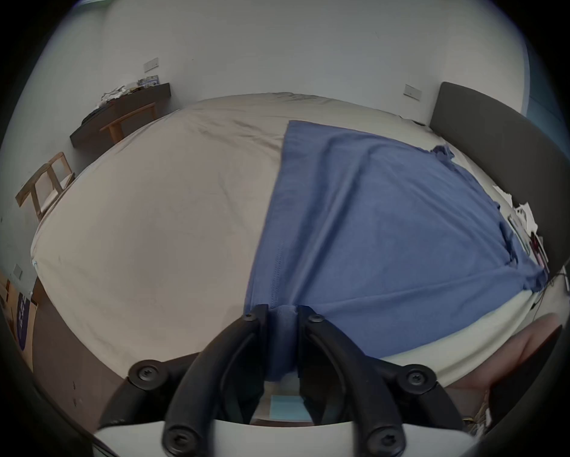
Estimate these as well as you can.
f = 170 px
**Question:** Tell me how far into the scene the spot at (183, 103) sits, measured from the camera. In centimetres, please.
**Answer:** 101.8 centimetres

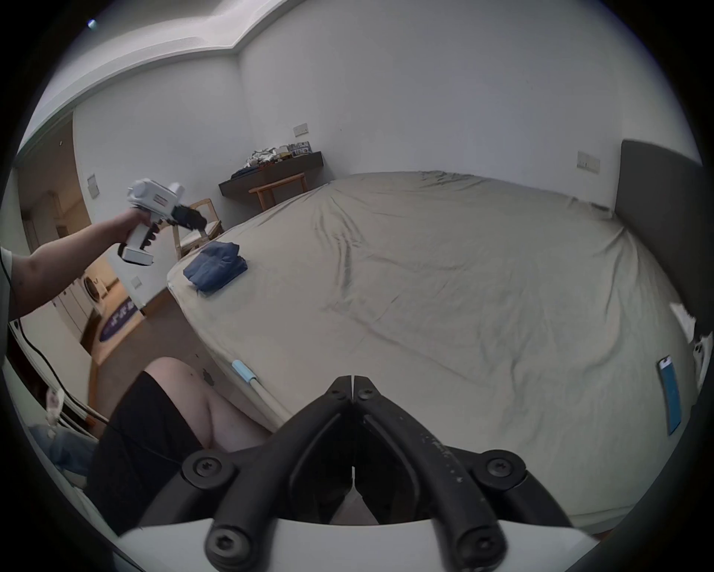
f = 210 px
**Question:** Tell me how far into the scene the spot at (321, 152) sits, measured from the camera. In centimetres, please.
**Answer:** 155.8 centimetres

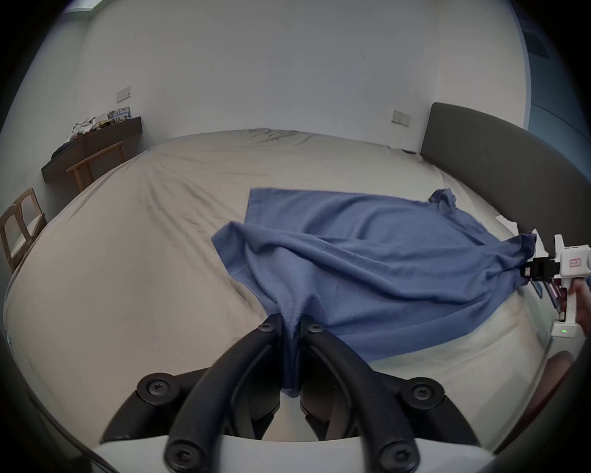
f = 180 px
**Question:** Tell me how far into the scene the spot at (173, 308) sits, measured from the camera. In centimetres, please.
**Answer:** 18.2 centimetres

